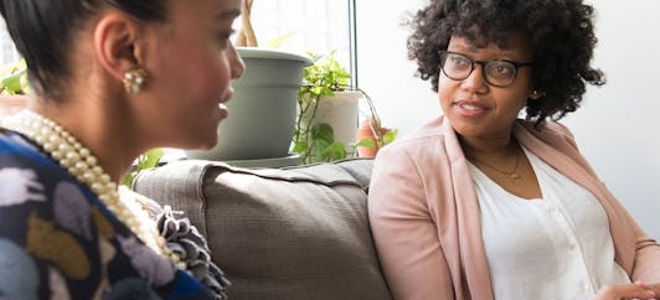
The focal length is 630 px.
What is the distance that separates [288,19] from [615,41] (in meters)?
1.07

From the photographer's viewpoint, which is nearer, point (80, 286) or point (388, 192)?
point (80, 286)

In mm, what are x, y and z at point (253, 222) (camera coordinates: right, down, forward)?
(-107, 102, 895)

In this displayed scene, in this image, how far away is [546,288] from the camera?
1.09 meters

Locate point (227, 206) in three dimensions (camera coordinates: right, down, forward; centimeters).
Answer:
(-14, 8, 89)

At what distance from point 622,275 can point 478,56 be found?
497 millimetres

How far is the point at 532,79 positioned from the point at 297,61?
49cm

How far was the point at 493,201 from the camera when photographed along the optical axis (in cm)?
116

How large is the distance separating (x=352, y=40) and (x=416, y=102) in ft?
1.17

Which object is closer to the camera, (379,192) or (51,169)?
(51,169)

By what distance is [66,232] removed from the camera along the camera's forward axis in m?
0.45

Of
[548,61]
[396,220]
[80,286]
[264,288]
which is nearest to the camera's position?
[80,286]

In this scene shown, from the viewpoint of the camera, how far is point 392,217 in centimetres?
108

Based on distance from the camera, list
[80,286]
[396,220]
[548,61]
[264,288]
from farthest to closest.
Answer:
[548,61]
[396,220]
[264,288]
[80,286]

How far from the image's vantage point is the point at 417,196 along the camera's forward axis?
1.11 m

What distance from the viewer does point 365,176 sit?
50.3 inches

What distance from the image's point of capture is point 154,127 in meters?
0.56

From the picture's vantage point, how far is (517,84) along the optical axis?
124 centimetres

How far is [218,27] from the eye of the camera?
57 cm

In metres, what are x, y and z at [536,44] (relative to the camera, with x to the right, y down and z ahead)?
(0.41, -0.21, 1.25)

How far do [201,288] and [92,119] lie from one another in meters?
0.17

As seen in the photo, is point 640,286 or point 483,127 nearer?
point 640,286

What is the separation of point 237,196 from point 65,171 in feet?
1.41
